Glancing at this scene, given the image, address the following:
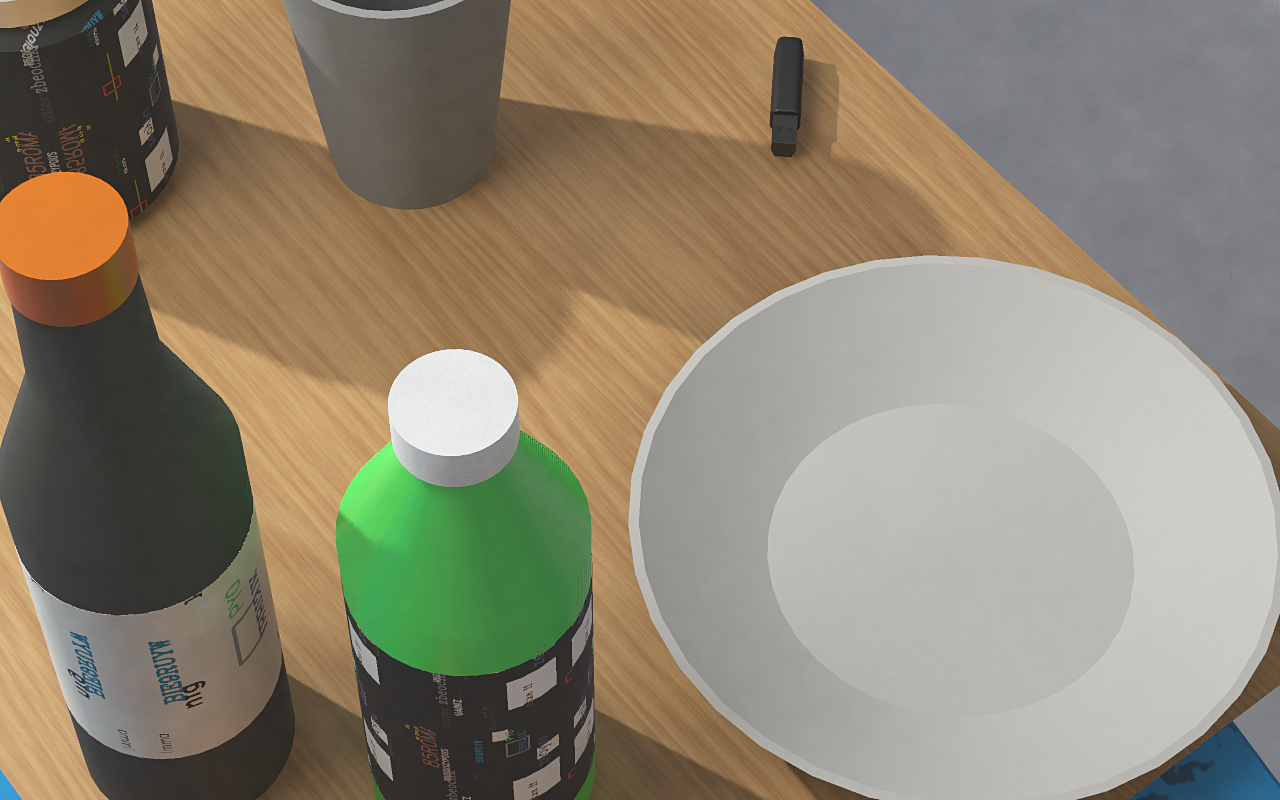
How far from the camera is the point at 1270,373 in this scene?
197.7cm

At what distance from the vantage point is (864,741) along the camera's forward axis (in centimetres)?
80.6

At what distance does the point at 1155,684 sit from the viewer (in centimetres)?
81.7

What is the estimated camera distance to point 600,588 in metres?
0.849

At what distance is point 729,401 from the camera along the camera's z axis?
2.844 feet

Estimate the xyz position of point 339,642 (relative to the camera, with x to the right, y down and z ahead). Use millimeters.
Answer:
(-87, 70, 839)

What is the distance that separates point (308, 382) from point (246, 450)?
3.0 cm

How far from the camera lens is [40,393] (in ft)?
2.180

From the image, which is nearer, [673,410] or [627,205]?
[673,410]

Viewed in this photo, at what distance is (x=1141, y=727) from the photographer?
0.804m

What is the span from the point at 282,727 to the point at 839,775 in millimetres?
154

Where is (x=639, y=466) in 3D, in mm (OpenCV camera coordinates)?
(0, 19, 844)

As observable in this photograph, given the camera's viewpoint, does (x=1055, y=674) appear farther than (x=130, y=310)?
Yes

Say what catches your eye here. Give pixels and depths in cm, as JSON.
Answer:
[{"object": "bottle", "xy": [134, 517], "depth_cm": 68.4}]

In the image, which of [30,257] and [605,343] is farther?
[605,343]

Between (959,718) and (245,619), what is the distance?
0.209m

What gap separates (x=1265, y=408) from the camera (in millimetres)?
1960

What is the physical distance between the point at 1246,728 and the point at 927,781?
107.7cm
